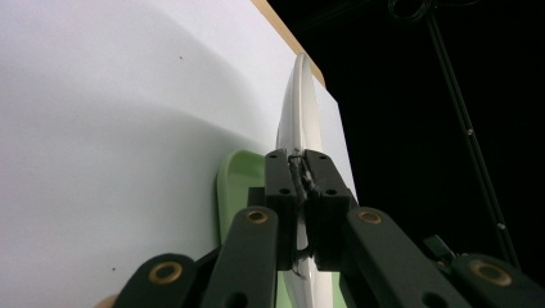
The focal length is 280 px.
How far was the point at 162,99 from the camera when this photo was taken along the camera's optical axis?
0.19 meters

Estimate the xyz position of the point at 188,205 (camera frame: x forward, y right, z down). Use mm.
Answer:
(193, -59, 36)

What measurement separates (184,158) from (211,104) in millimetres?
64

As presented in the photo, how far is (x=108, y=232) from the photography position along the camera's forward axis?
14.1cm

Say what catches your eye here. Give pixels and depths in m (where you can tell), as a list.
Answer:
- plate (300, 109)
- tray (237, 179): 0.249 m

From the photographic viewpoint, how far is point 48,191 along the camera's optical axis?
0.12 meters

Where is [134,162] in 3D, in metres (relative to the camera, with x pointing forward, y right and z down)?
(0.163, -0.081, 0.005)

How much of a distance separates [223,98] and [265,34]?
0.569 ft

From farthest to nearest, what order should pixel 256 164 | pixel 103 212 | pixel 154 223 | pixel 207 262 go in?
pixel 256 164, pixel 154 223, pixel 103 212, pixel 207 262

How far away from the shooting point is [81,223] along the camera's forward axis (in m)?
0.13

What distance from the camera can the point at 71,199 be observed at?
12.9cm

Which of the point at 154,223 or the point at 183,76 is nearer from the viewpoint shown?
the point at 154,223

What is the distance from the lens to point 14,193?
11.2cm

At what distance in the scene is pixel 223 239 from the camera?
20.7 centimetres

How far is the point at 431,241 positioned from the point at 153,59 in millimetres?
467

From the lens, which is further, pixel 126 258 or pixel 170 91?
pixel 170 91

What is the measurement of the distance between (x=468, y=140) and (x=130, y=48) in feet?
3.41

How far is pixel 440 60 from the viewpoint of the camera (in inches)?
35.07
